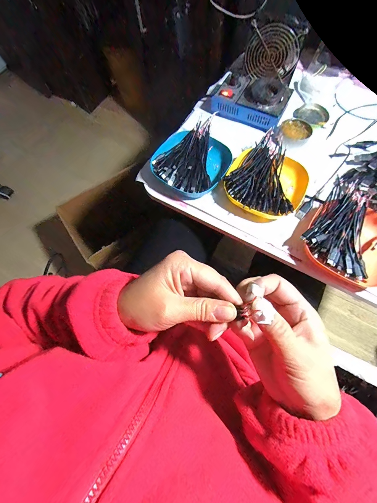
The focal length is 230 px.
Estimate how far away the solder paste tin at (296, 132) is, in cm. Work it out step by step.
Edges: (279, 130), (312, 130)
Real span ~ 6.9 cm
Apparent span = 312 - 279 = 33 px
Depth = focal length * real span / apparent span = 230 * 6.9 / 33 = 48.1 cm
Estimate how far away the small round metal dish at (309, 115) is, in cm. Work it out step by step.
Edges: (294, 110), (324, 126)
Real span ~ 7.5 cm
Apparent span = sqrt((324 - 294)**2 + (126 - 110)**2) = 34 px
Depth = focal length * real span / apparent span = 230 * 7.5 / 34 = 50.7 cm
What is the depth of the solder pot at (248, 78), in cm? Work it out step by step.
Edges: (284, 24), (236, 121)
Real span ~ 23.6 cm
Apparent span = sqrt((284 - 236)**2 + (121 - 24)**2) = 108 px
Depth = focal length * real span / apparent span = 230 * 23.6 / 108 = 50.3 cm
